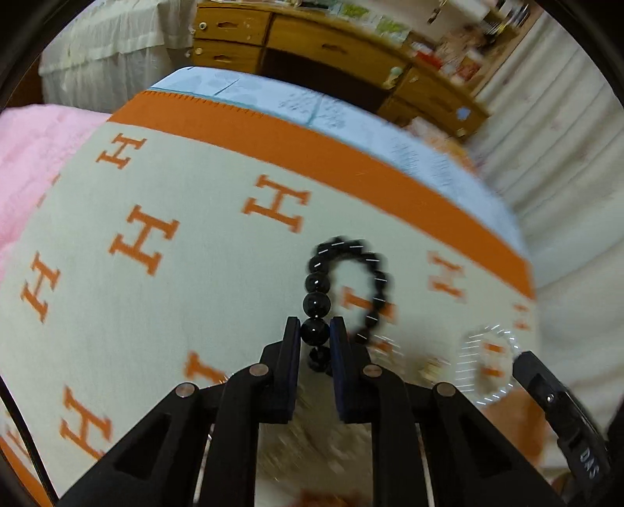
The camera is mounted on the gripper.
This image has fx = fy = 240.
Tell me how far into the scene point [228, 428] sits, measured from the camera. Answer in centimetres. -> 5.0 centimetres
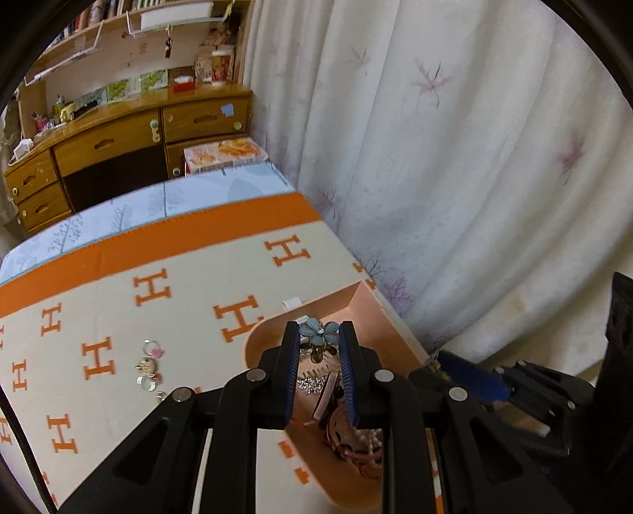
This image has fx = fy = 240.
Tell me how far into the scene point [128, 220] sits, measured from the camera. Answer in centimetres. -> 29.2 centimetres
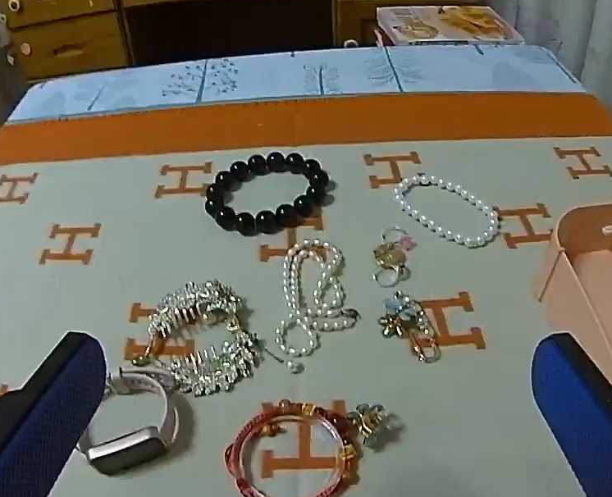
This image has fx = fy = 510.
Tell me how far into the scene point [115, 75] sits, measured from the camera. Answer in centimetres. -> 55.5 centimetres
